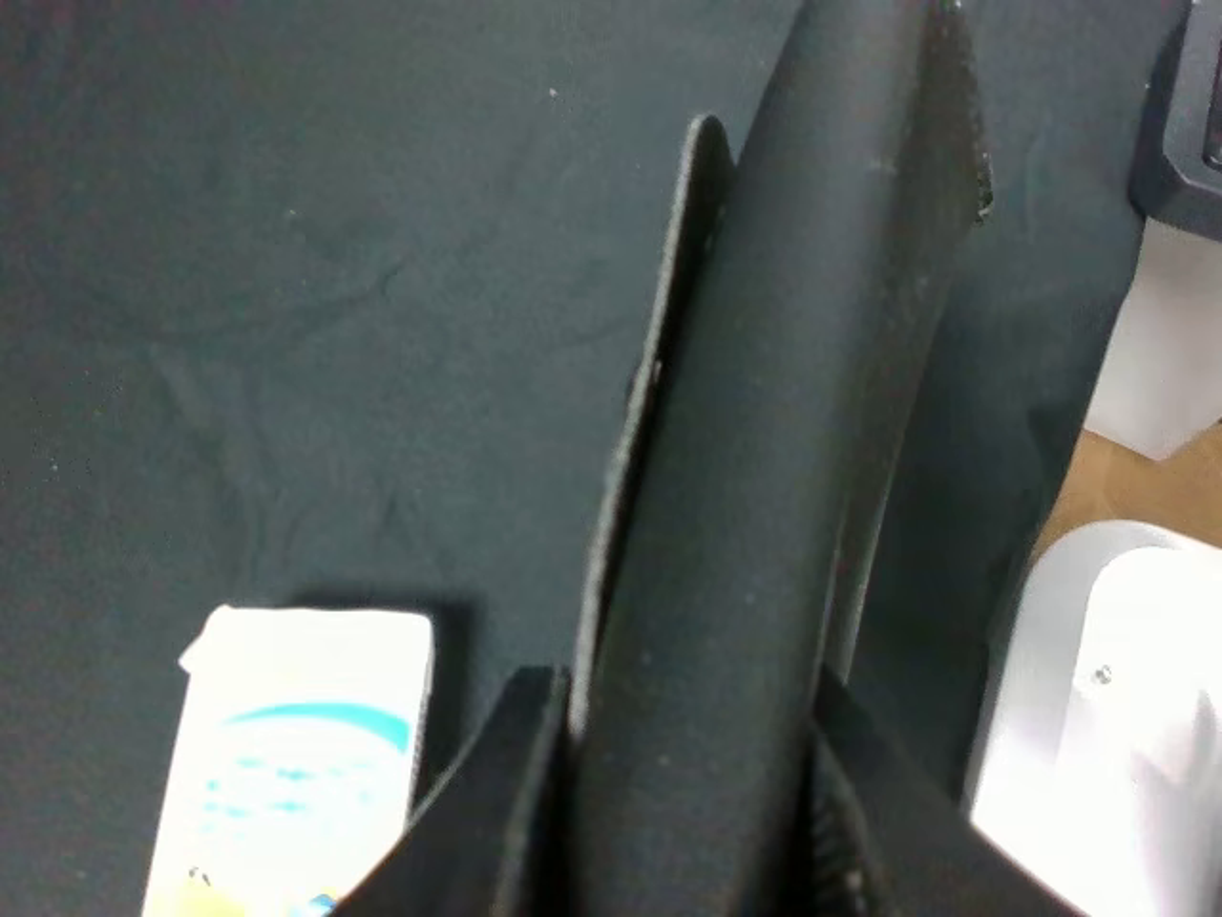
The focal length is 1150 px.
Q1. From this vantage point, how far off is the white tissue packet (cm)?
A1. approximately 32.2 centimeters

